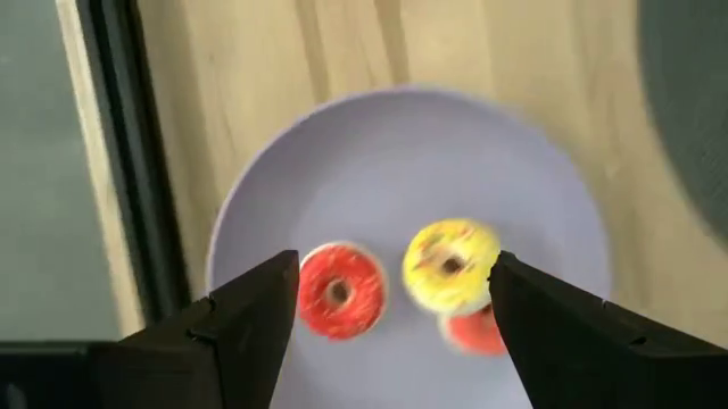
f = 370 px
<question>teleop check: sideways distance from claw to the yellow donut at column 451, row 264? (in inches)</question>
<answer>right by 1.2</answer>
<question>How deep is the red donut at column 474, row 331 relative to the fingertips, in the gripper's pointing direction? (in inches) Digits only.</question>
<answer>2.0</answer>
<question>Should the end effector go left or right so it's aligned with the red donut at column 474, row 331?</question>
<answer>right</answer>
